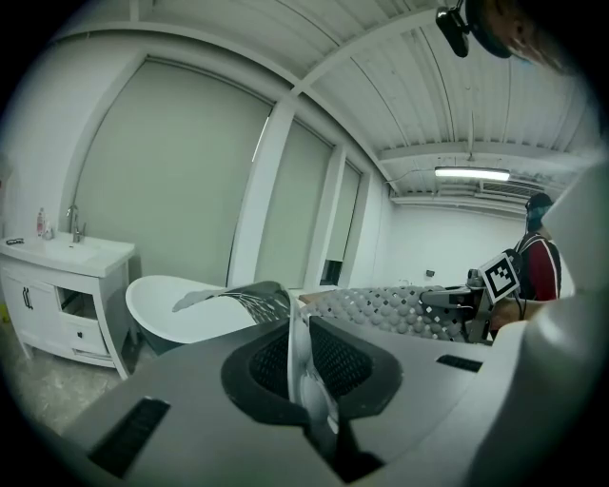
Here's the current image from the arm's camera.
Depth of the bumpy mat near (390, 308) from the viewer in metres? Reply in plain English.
Looks like 0.28m.
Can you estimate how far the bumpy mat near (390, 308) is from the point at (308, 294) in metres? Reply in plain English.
I'd say 1.28m.
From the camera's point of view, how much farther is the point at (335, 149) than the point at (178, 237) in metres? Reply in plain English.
Roughly 0.87m farther from the camera.
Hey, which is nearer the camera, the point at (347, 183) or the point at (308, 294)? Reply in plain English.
That would be the point at (308, 294).
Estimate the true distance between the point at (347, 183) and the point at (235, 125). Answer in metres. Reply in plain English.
Somewhere around 1.81m.
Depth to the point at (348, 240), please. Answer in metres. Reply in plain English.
Maybe 2.46m.
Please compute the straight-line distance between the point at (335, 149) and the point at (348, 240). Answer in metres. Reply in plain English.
roughly 1.48m
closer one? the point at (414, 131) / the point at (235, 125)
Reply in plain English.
Closer: the point at (235, 125)
